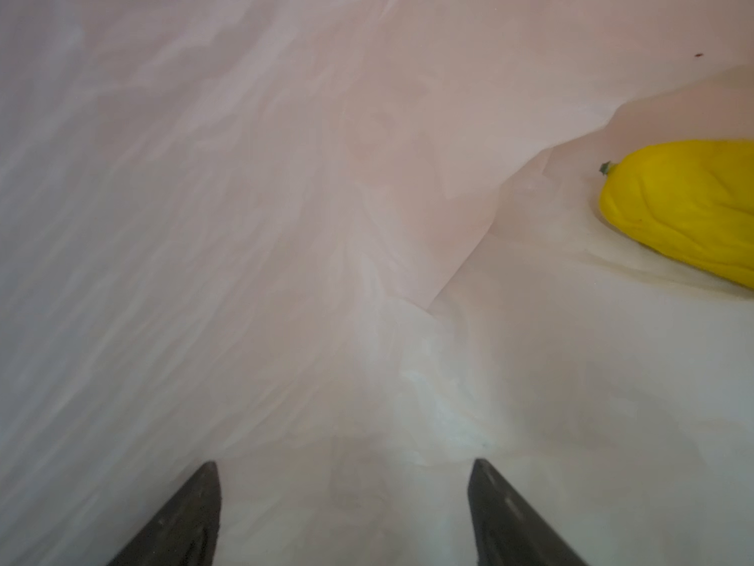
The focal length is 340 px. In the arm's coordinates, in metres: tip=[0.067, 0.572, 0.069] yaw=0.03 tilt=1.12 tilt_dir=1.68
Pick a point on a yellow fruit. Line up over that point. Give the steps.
Yellow fruit: at (715, 218)
Spot straight below the gripper: (360, 502)
Error right in the image ≈ 0.185 m
Error up in the image ≈ 0.108 m
Image right, in the arm's axes = (cos(yaw), sin(yaw)) = (cos(0.03), sin(0.03)) = (1.000, 0.030)
Image up, in the arm's axes = (-sin(yaw), cos(yaw)) = (-0.030, 1.000)
Move = error right · image right + error up · image up = 0.185 · (1.000, 0.030) + 0.108 · (-0.030, 1.000) = (0.182, 0.114) m
Goal = tip + move = (0.067, 0.572) + (0.182, 0.114) = (0.249, 0.686) m
Distance to move = √(0.182² + 0.114²) = 0.215 m
Lined up to begin with (within 0.02 m)? 0.215 ≥ 0.02, so no
